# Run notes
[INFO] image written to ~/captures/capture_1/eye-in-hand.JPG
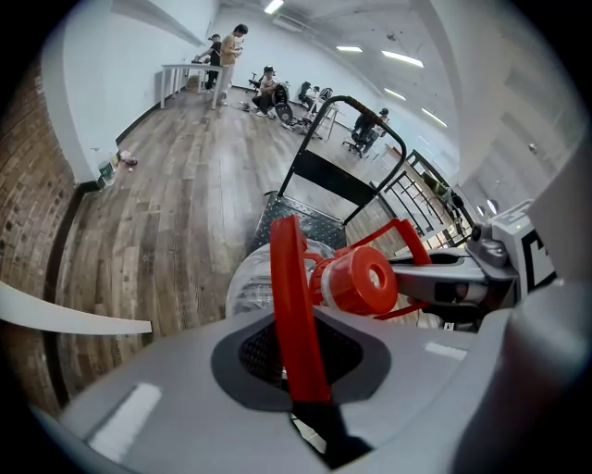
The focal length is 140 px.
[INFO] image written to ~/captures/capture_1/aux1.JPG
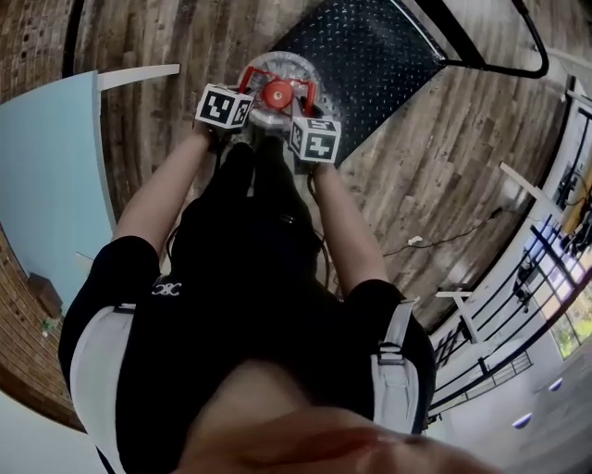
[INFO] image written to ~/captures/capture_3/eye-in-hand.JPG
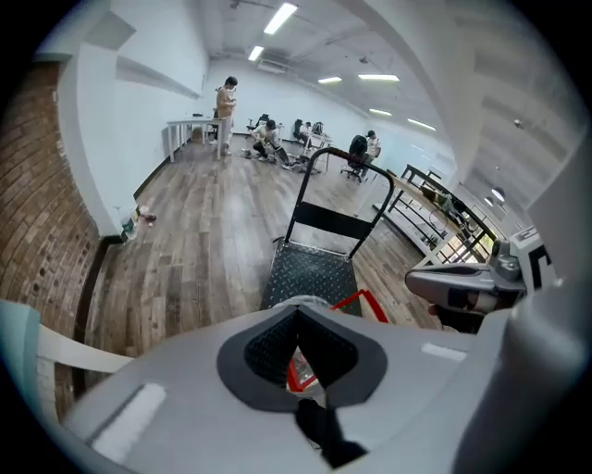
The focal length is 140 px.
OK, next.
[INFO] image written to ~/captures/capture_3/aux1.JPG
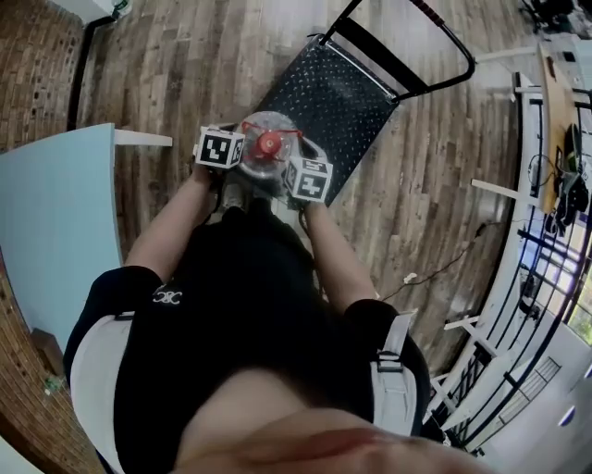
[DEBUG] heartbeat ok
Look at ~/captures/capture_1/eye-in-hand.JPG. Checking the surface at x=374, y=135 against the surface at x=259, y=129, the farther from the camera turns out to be the surface at x=374, y=135.
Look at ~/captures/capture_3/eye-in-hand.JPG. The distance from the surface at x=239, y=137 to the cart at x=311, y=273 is 5.57m.
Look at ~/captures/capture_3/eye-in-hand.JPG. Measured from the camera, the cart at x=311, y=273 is 0.84m away.
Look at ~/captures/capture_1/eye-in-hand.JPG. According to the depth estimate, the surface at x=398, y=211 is 2.04m from the camera.
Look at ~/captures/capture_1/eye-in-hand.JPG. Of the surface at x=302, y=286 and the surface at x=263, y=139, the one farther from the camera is the surface at x=263, y=139.
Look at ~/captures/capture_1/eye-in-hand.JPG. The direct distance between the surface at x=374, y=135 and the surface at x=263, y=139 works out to 3.13m.
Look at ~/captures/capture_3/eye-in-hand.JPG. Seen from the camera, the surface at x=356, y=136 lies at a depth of 2.83m.
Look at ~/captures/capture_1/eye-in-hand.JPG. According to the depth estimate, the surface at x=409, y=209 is 2.15m from the camera.
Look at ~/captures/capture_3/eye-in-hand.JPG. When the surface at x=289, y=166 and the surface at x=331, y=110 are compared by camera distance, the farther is the surface at x=331, y=110.
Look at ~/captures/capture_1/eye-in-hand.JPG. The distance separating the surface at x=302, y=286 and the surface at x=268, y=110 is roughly 3.32m.
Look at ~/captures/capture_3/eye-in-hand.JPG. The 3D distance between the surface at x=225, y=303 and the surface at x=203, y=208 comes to 1.01m.
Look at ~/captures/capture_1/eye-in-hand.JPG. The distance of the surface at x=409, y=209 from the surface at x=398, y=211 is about 0.40m.
